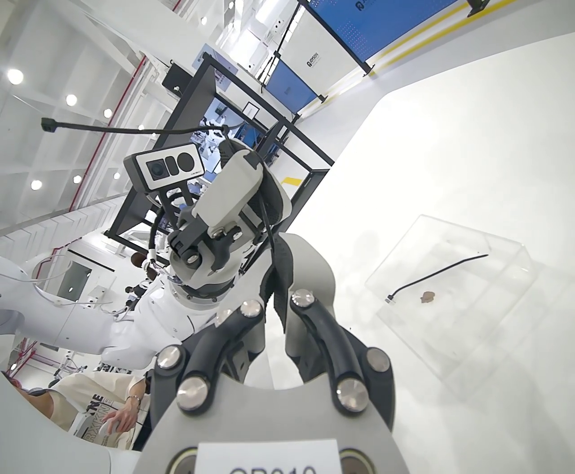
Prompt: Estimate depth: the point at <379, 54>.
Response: About 2501 millimeters

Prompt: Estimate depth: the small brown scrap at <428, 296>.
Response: About 210 millimeters

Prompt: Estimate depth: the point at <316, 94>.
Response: About 3929 millimeters

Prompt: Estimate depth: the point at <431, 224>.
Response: About 247 millimeters

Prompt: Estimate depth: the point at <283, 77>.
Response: About 4073 millimeters

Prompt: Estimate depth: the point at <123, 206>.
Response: About 834 millimeters

